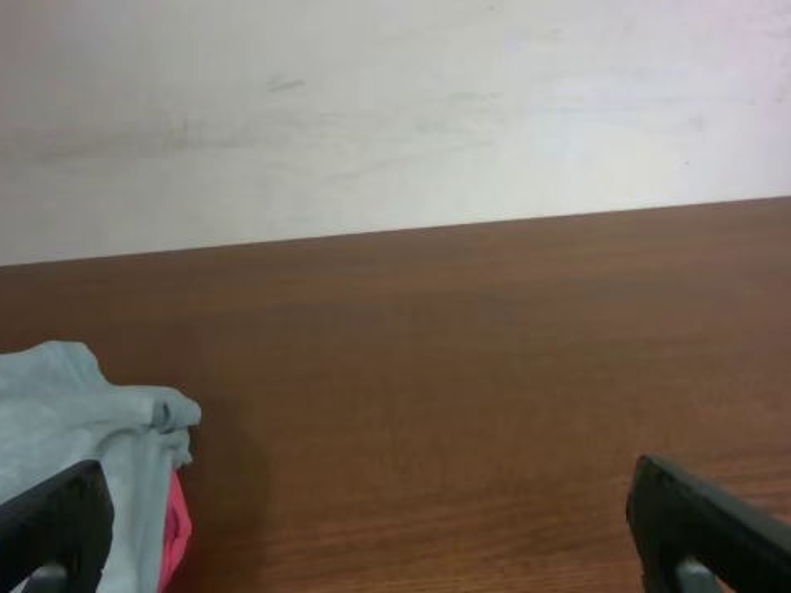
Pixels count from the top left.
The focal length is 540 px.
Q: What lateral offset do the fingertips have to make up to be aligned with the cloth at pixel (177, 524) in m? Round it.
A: left by 0.09m
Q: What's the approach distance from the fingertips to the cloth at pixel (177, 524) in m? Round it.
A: 0.11m
